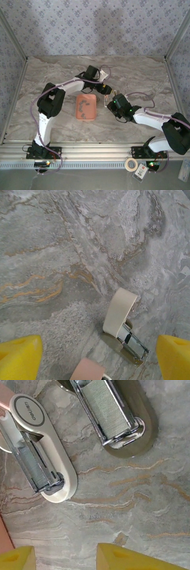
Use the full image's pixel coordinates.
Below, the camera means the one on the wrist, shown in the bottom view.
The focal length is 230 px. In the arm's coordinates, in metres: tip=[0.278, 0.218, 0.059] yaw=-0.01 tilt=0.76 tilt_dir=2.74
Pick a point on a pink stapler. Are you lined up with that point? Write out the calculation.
Pink stapler: at (28, 437)
Going straight down, the gripper lands at: (118, 522)
Offset right in the picture ~ -0.047 m
Offset up in the picture ~ 0.046 m
Picture right, in the arm's axes = (cos(yaw), sin(yaw)) = (cos(-0.01), sin(-0.01)) = (1.000, -0.010)
Picture up, in the arm's axes = (-sin(yaw), cos(yaw)) = (0.010, 1.000)
Move = offset right * picture right + offset up * picture up = -0.047 * (1.000, -0.010) + 0.046 * (0.010, 1.000) = (-0.047, 0.046) m
Goal = tip + move = (0.278, 0.218) + (-0.047, 0.046) = (0.231, 0.264) m
Length of the move = sqrt((-0.047)**2 + 0.046**2) = 0.066 m
Lined up (within 0.02 m)? 0.066 >= 0.02, so no
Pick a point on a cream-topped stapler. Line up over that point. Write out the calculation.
Cream-topped stapler: at (107, 397)
Going straight down, the gripper lands at: (118, 522)
Offset right in the picture ~ 0.002 m
Offset up in the picture ~ 0.063 m
Picture right, in the arm's axes = (cos(yaw), sin(yaw)) = (cos(-0.01), sin(-0.01)) = (1.000, -0.010)
Picture up, in the arm's axes = (-sin(yaw), cos(yaw)) = (0.010, 1.000)
Move = offset right * picture right + offset up * picture up = 0.002 * (1.000, -0.010) + 0.063 * (0.010, 1.000) = (0.003, 0.063) m
Goal = tip + move = (0.278, 0.218) + (0.003, 0.063) = (0.281, 0.281) m
Length of the move = sqrt(0.003**2 + 0.063**2) = 0.063 m
Lined up before moving (within 0.02 m)? 0.063 >= 0.02, so no
